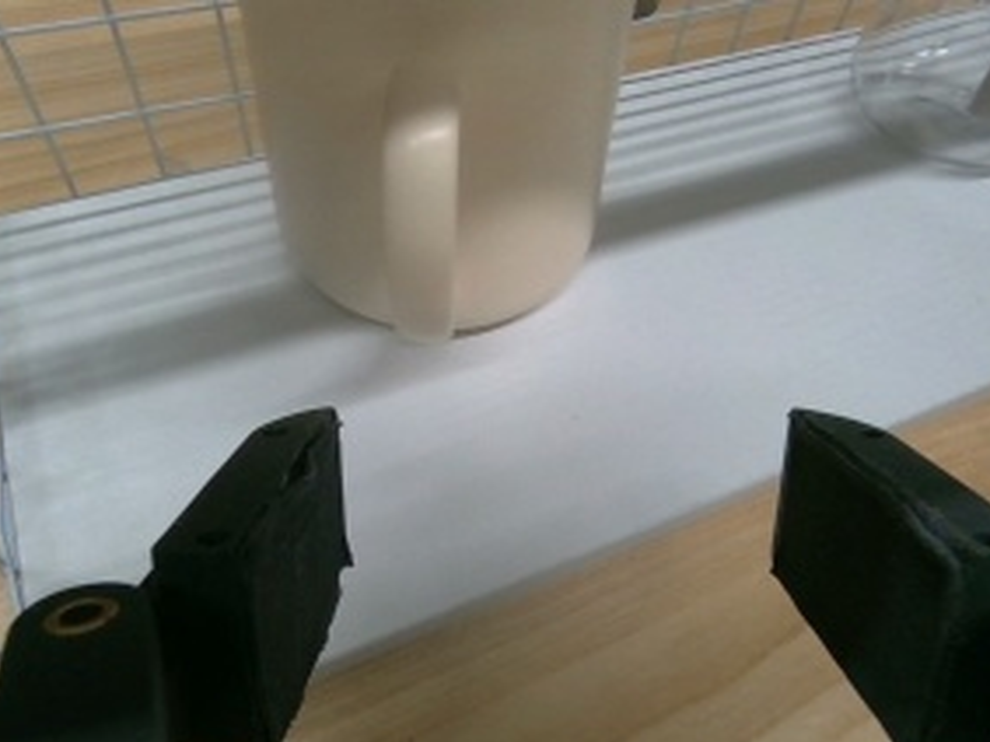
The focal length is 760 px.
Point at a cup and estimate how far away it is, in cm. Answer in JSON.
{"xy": [439, 99], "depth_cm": 11.9}
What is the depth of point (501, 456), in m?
0.18
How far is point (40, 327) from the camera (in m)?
0.19
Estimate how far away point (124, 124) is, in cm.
25.6
